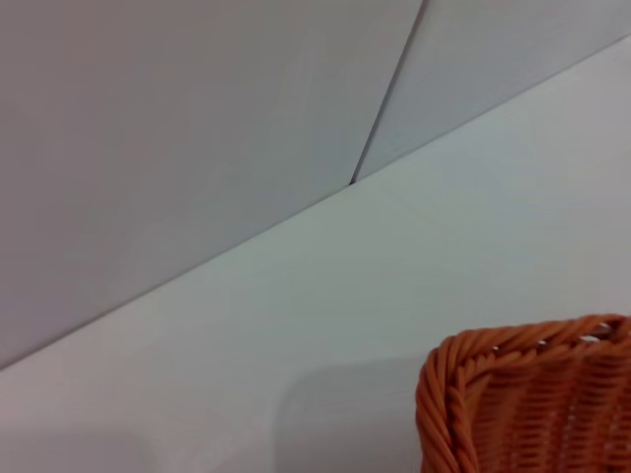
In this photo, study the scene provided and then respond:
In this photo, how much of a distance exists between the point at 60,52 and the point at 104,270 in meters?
0.12

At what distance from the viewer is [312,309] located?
31.8cm

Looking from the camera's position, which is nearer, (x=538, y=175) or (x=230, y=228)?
(x=230, y=228)

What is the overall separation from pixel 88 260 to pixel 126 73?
91mm

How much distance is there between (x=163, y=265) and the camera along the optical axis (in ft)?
0.97

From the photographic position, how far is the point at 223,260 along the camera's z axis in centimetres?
32.6

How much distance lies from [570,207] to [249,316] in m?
0.25

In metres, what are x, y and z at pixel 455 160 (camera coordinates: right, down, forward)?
(0.105, -0.056, 0.429)

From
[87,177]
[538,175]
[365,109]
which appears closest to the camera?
[87,177]

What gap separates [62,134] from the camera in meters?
0.20

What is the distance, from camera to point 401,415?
290mm

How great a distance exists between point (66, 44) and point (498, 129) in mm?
363

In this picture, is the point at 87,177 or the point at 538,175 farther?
the point at 538,175

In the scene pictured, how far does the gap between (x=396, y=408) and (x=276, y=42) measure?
0.18 meters

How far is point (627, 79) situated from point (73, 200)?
0.53 meters

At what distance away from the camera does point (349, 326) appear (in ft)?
1.04

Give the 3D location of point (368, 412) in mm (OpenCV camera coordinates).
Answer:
(28, 83, 287)

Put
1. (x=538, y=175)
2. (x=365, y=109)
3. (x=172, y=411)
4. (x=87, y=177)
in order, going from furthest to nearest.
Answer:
(x=538, y=175), (x=365, y=109), (x=172, y=411), (x=87, y=177)

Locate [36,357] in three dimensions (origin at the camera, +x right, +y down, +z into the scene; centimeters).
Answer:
(-12.0, 5.2, 26.7)

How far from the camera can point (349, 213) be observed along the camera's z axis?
370mm

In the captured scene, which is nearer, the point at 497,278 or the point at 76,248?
the point at 76,248

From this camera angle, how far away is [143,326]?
0.29 meters

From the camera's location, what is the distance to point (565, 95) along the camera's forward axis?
52.0 centimetres
